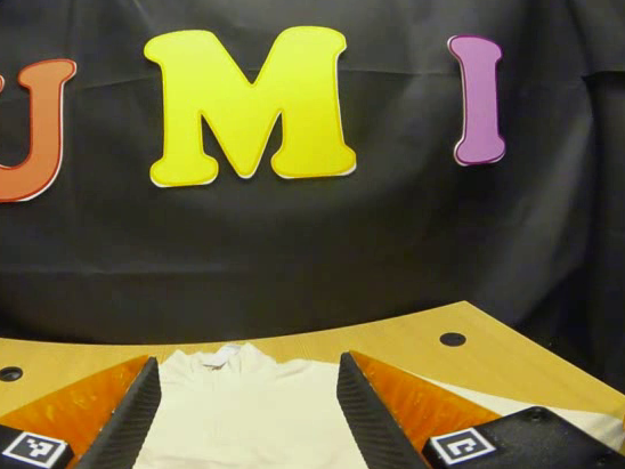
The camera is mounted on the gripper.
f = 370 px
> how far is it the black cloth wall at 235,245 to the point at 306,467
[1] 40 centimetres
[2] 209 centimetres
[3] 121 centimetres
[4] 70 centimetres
1
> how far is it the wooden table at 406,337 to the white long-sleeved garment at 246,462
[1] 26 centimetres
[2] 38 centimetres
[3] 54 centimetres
2
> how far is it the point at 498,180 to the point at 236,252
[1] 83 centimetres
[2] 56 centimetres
2
